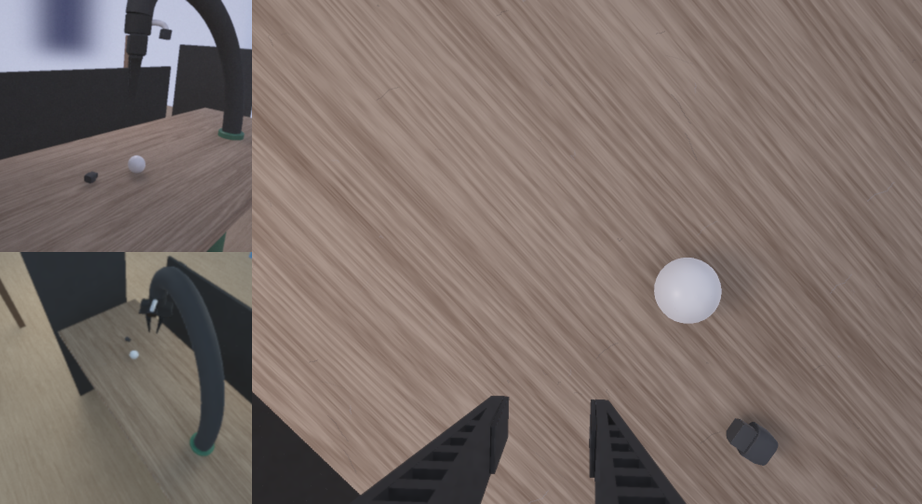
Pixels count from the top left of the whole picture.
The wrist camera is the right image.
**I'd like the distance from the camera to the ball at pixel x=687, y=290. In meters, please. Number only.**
0.28

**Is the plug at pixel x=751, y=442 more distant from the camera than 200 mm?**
yes

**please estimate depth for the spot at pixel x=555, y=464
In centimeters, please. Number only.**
33

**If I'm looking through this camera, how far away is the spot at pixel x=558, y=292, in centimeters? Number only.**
32

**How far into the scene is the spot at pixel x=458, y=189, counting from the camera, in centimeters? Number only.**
31

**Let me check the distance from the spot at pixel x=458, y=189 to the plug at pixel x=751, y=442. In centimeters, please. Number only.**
26

